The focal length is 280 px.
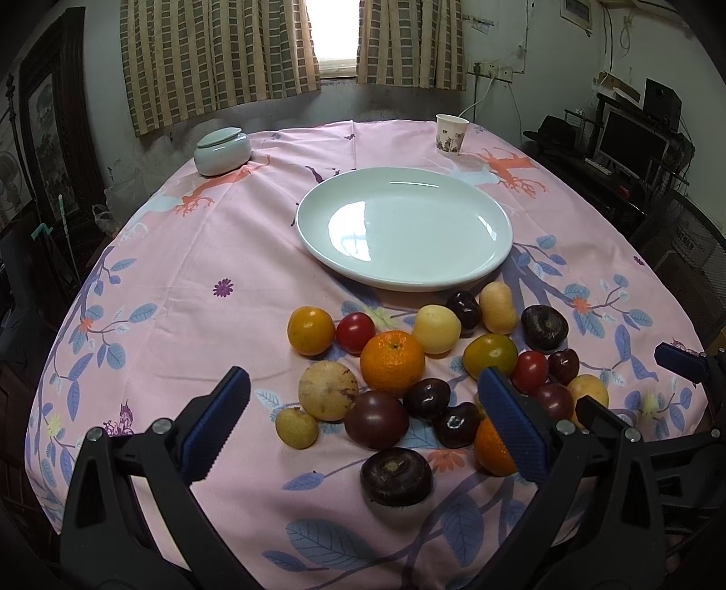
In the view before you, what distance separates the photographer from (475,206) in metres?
0.350

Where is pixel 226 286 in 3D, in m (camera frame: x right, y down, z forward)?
(-0.148, -0.002, 0.279)

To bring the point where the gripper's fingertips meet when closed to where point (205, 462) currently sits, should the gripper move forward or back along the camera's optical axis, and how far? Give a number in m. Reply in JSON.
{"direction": "back", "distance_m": 0.066}

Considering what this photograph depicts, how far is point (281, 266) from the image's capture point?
0.298 meters

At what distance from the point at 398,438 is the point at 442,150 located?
56.8 centimetres

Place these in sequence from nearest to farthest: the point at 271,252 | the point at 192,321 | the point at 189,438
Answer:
the point at 189,438, the point at 192,321, the point at 271,252

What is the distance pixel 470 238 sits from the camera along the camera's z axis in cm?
31.7

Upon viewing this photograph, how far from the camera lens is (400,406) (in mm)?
160

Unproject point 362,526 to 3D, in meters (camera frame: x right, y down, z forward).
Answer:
(0.000, 0.137, 0.118)

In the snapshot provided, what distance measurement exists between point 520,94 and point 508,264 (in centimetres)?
134.9

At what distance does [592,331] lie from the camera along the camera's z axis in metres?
0.215

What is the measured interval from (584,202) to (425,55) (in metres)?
0.830

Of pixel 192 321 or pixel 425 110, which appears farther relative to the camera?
pixel 425 110

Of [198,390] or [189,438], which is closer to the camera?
[189,438]

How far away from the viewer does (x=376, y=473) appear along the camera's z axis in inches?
5.34

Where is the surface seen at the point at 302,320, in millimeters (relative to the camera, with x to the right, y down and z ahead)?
(-46, 24, 207)

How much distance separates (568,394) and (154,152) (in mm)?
1649

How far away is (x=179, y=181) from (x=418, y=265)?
0.568m

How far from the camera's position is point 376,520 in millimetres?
120

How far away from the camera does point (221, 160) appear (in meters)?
0.498

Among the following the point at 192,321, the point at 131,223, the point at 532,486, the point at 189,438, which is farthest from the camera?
the point at 131,223

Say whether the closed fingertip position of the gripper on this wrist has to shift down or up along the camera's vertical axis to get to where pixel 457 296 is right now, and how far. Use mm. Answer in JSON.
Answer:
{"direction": "up", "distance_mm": 28}

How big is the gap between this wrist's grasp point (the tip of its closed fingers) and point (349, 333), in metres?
0.080

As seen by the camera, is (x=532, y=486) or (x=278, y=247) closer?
(x=532, y=486)

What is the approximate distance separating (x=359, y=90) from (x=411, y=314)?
45.95 inches

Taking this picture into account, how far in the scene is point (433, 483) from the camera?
0.130 meters

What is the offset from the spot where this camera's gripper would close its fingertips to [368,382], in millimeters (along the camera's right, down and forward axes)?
(4, 30, 53)
